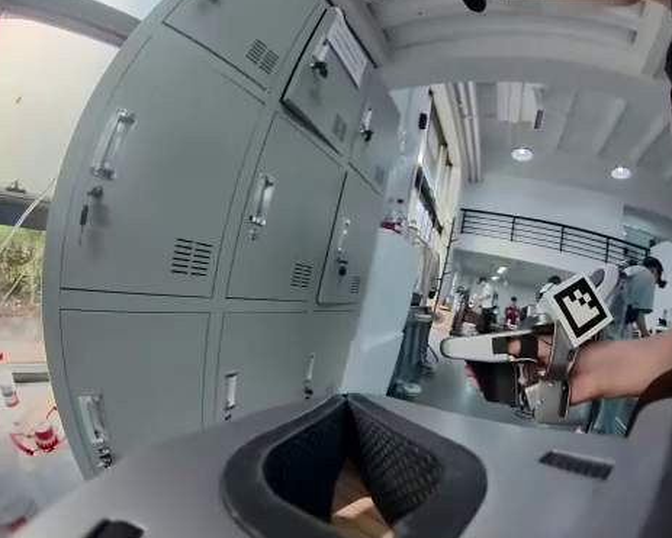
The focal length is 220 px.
Checking the point at column 447, row 351 against the point at column 395, row 192, the one with less depth is the point at column 447, row 351.
Behind the lockers seen at column 192, row 212, at a greater camera distance, sits the point at column 462, row 298, by 381.2 cm.
Of the point at column 366, row 183 and the point at column 402, row 443, the one sitting further away is the point at column 366, row 183.
As the crow flies, the lockers seen at column 192, row 212 to the point at column 244, row 374 is 37.8 cm.
For the point at column 244, row 374 versus the point at column 500, row 371, closer to the camera is the point at column 500, row 371.
